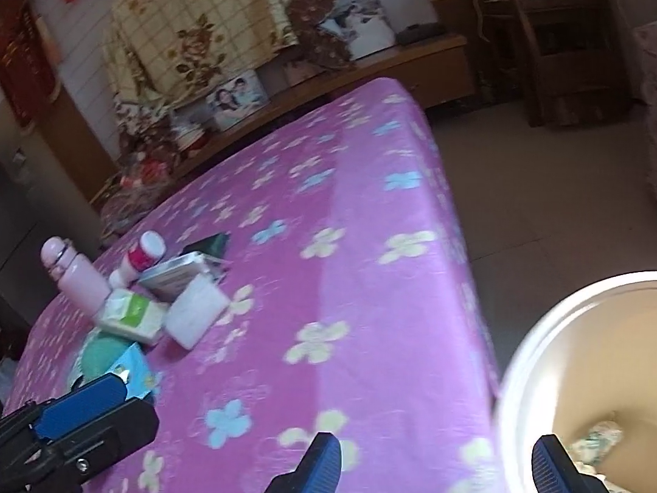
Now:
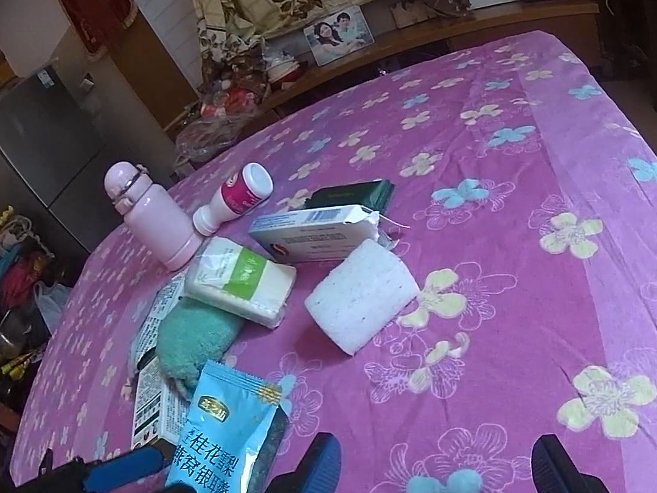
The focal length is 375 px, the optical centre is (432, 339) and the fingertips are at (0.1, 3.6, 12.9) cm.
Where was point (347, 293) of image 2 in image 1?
[181, 308]
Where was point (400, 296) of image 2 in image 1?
[215, 306]
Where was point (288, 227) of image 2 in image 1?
[158, 274]
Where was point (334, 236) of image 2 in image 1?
[184, 275]
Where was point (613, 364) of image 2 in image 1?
[323, 319]
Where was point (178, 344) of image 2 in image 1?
[94, 361]
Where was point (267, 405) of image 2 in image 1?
[146, 391]
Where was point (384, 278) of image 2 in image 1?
[201, 294]
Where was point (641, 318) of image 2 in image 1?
[349, 284]
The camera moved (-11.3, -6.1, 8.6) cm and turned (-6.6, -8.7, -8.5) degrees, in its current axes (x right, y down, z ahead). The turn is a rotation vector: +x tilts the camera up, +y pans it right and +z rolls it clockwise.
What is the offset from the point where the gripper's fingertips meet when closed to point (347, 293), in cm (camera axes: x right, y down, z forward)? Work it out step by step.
Match in image 1: (181, 308)
Lens distortion: too large to triangulate
Depth by eye ≈ 19.8 cm
Right of the camera = (x − centre x) × depth ÷ focal length = (347 − 432) × 19.8 ÷ 375 = -4.5 cm
Down from the camera = (y − centre y) × depth ÷ focal length = (293 − 339) × 19.8 ÷ 375 = -2.4 cm
From the fingertips = (right, down, depth) − fingertips = (-4.5, -2.4, 19.8) − (0.1, 3.6, 12.9) = (-4.6, -6.0, 6.9) cm
If I closed now, would that point be between the fingertips? no
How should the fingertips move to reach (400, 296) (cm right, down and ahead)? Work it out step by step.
Match in image 1: (215, 306)
Lens distortion: too large to triangulate
Depth by eye ≈ 20.8 cm
Right of the camera = (x − centre x) × depth ÷ focal length = (400 − 432) × 20.8 ÷ 375 = -1.8 cm
Down from the camera = (y − centre y) × depth ÷ focal length = (296 − 339) × 20.8 ÷ 375 = -2.4 cm
From the fingertips = (right, down, depth) − fingertips = (-1.8, -2.4, 20.8) − (0.1, 3.6, 12.9) = (-1.9, -6.0, 7.9) cm
If I closed now, would that point be between the fingertips? no
